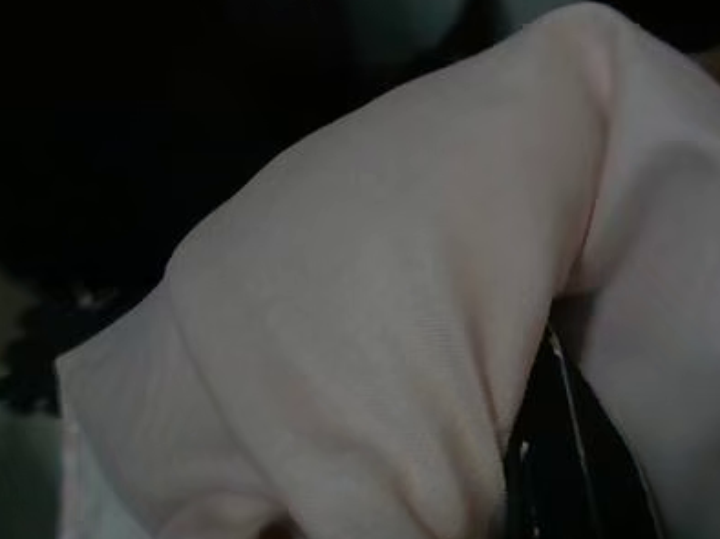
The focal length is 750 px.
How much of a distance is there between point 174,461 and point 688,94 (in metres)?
0.082

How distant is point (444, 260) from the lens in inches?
3.22

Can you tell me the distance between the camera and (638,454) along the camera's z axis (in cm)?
8.6

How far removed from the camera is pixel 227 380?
0.270 ft

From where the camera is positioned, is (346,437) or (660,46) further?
(660,46)

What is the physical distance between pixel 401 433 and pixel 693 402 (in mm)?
38

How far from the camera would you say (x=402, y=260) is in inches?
3.21

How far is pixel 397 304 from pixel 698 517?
4.0 centimetres

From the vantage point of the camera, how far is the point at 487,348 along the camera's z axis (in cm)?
7.9

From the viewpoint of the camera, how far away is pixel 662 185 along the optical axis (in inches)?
3.64

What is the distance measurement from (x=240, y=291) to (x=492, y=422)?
0.032m

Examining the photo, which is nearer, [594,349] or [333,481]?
[333,481]

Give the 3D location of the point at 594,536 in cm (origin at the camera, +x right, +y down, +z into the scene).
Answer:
(2.1, 2.4, 6.7)

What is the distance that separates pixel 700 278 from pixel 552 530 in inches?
1.53

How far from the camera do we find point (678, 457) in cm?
8.4

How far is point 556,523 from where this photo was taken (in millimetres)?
69

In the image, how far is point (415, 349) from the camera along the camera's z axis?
0.251 ft

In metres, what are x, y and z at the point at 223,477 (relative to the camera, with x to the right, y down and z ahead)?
(-0.016, 0.024, 0.089)

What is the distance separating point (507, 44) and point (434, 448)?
0.064m

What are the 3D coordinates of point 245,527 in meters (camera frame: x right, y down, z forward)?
(-0.012, 0.028, 0.084)

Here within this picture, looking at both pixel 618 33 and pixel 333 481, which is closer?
pixel 333 481
